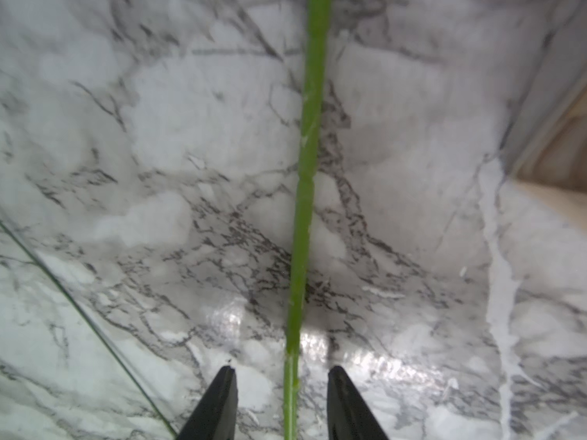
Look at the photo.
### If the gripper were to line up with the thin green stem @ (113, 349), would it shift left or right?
Left

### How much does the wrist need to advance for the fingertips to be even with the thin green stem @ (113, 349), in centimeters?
1.6 cm

